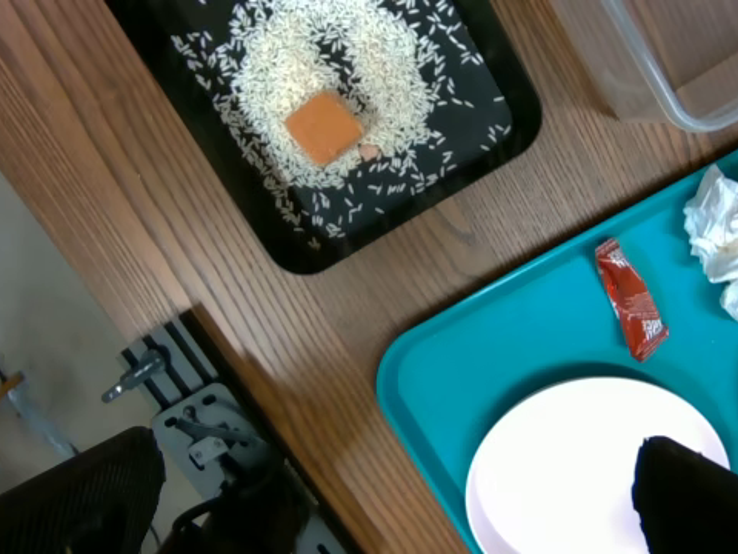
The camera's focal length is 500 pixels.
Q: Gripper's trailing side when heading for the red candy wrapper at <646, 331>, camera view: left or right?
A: left
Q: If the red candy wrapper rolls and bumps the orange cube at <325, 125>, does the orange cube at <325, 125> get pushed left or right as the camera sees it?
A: left
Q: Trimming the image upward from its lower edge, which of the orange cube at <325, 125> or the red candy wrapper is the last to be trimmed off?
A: the orange cube
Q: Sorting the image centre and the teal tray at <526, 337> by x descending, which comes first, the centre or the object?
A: the object
